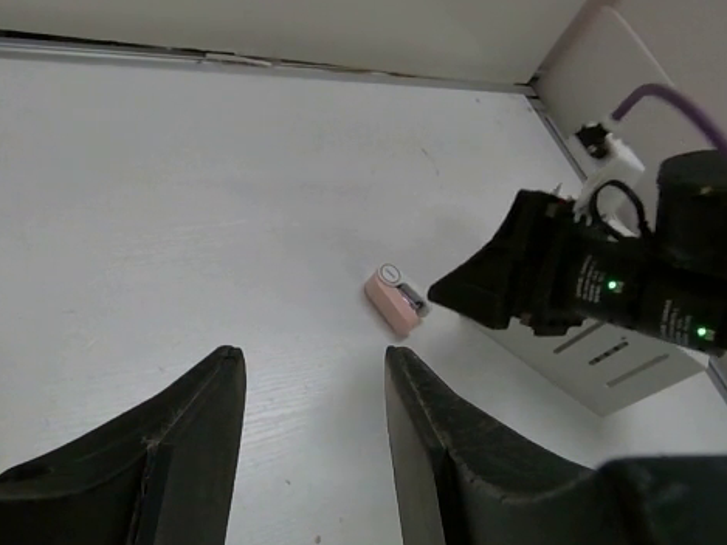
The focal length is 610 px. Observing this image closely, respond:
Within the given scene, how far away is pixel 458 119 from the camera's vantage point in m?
0.821

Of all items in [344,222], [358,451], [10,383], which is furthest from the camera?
[344,222]

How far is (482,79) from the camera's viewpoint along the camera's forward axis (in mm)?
939

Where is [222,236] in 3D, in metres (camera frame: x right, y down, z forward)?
(-0.128, -0.033, 0.547)

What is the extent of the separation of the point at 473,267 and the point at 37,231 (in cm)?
34.0

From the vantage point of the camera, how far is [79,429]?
0.404 metres

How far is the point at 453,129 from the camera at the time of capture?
805 mm

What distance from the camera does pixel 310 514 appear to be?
0.444 metres

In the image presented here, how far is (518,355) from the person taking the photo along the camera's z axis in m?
0.624

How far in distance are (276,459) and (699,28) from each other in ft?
2.489

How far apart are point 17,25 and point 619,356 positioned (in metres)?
0.651

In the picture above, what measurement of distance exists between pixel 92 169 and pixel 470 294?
1.124 ft

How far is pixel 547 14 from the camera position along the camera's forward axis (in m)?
0.878

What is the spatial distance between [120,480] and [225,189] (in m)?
0.531

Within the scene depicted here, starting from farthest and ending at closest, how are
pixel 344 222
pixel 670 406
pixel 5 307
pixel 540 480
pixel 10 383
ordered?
1. pixel 670 406
2. pixel 344 222
3. pixel 5 307
4. pixel 10 383
5. pixel 540 480

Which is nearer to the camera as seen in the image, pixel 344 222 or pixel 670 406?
pixel 344 222

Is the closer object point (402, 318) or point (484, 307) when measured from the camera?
point (484, 307)

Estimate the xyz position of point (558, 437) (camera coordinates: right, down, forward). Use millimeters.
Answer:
(191, 162, 595)

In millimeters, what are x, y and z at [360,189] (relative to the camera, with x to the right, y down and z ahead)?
(-4, -89, 661)

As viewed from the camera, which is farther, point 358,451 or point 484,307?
point 358,451

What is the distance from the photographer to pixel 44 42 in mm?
580

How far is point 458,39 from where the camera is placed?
0.845 m

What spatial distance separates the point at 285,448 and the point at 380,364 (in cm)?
12.4
